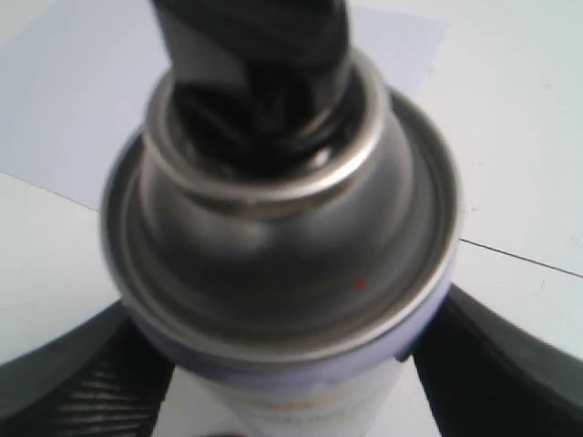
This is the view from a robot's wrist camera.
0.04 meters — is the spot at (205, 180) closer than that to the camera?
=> no
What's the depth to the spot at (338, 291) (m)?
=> 0.077 meters
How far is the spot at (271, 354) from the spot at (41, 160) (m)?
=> 0.264 meters
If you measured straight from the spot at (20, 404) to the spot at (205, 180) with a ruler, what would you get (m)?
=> 0.043 meters
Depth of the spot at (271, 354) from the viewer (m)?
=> 0.074 meters
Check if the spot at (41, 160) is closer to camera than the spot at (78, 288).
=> no
